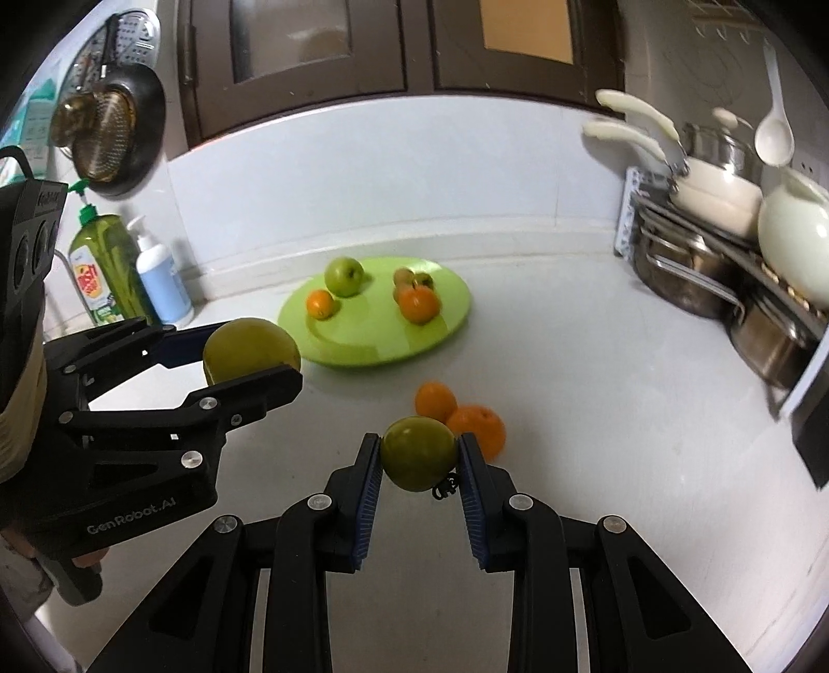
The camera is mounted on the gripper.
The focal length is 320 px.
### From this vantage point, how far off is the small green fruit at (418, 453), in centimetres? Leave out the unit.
10.5

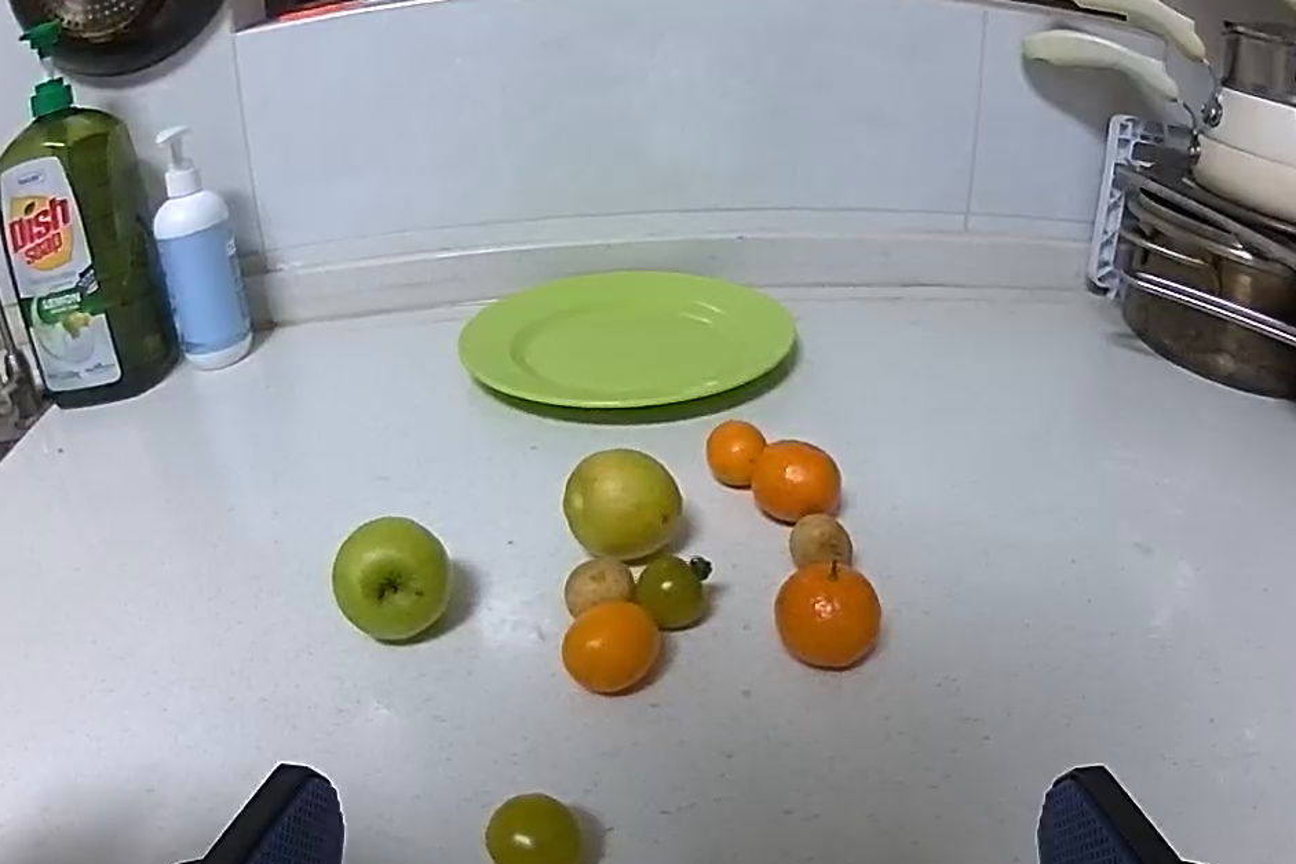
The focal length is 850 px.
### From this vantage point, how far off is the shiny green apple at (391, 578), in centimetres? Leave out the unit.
31.9

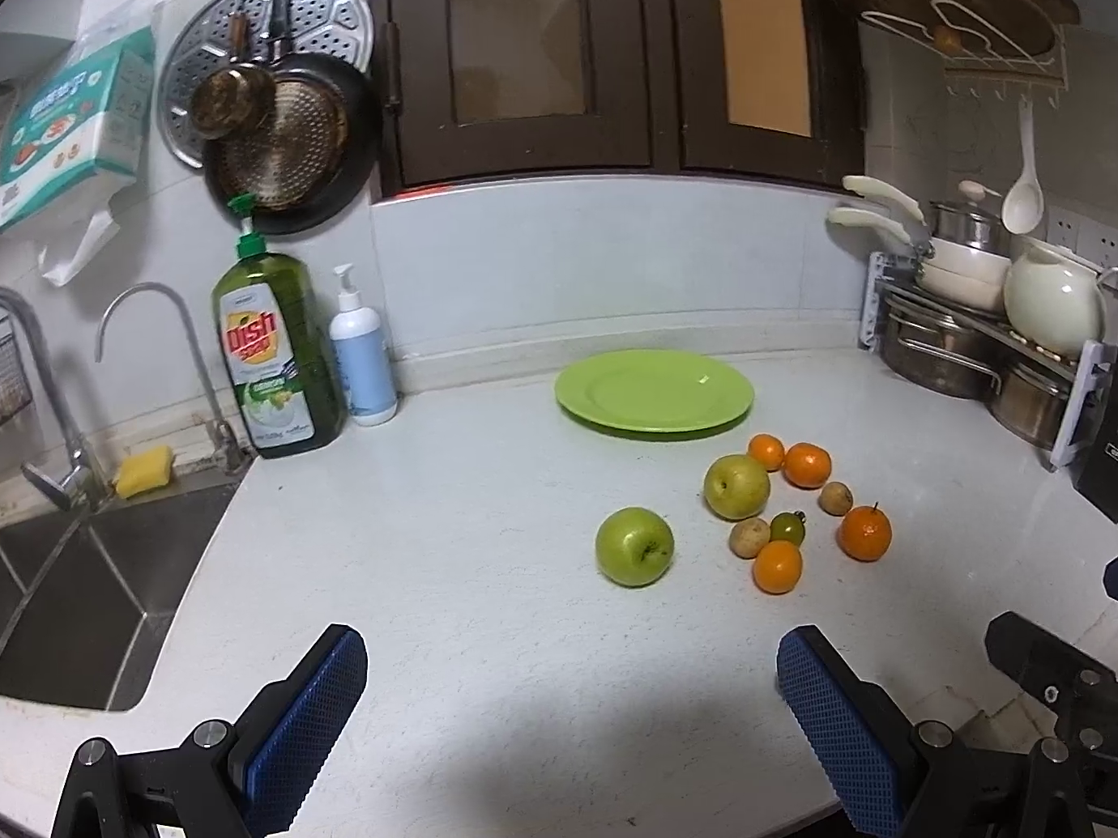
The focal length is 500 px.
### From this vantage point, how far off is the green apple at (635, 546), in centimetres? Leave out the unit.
29.9

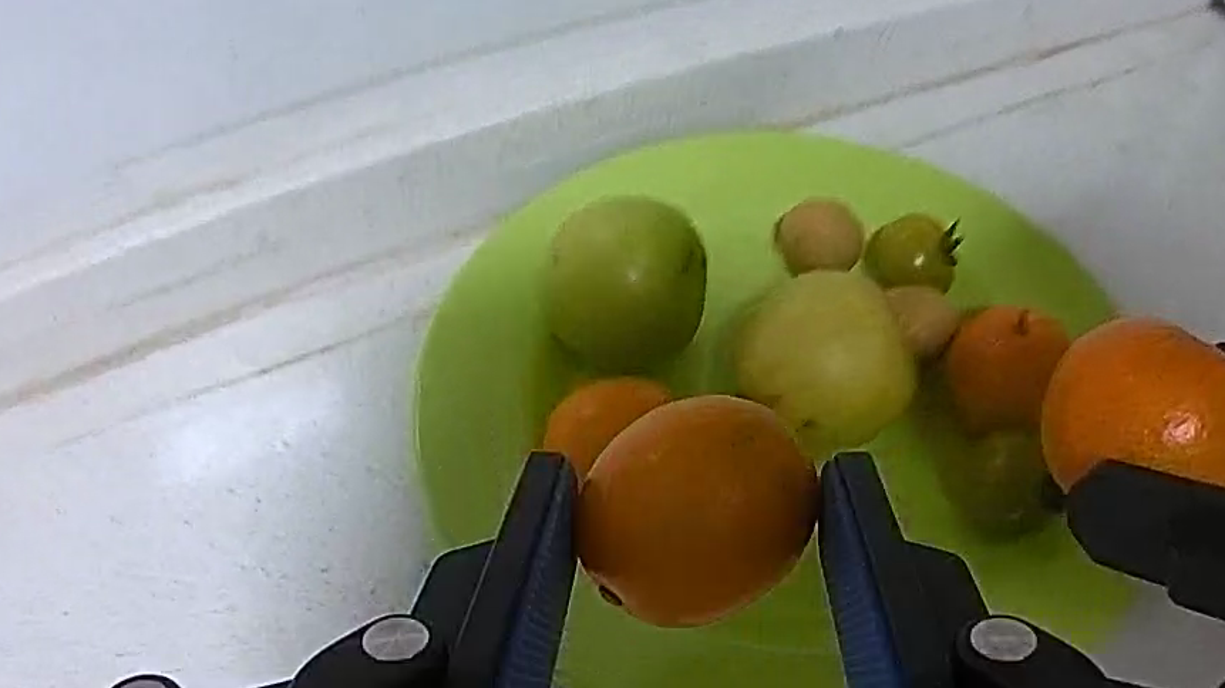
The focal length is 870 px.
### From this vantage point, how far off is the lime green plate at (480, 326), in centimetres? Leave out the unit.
25.6

